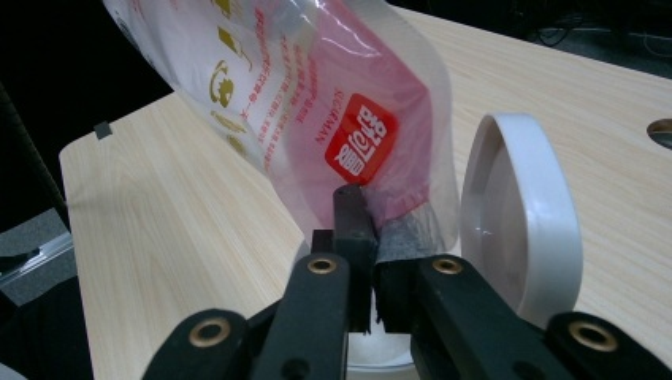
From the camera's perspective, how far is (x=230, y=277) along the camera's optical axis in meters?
0.299

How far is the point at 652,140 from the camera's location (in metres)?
0.317

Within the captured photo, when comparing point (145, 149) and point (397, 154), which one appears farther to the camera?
point (145, 149)

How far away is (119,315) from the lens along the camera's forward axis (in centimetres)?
29.5

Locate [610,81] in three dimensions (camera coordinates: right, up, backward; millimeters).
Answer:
(306, 120, -379)

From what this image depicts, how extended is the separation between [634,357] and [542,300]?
0.023m

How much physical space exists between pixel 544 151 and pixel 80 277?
399mm

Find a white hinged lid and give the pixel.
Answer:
[520, 214]

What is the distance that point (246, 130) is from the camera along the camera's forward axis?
0.156 metres

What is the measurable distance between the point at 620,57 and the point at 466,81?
4.665ft

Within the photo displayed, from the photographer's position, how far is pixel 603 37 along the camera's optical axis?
1.488 metres

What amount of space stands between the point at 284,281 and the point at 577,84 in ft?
1.259

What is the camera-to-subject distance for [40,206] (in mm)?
1196

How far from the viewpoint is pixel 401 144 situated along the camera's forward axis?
9.5 cm

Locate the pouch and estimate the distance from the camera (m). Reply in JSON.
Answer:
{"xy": [317, 102], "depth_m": 0.112}

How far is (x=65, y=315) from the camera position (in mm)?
384

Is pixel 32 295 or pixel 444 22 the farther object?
pixel 32 295

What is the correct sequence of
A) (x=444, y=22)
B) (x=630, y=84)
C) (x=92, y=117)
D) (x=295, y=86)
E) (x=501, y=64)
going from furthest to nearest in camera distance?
(x=92, y=117), (x=444, y=22), (x=501, y=64), (x=630, y=84), (x=295, y=86)

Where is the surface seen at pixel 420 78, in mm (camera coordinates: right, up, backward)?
(22, 29, -90)
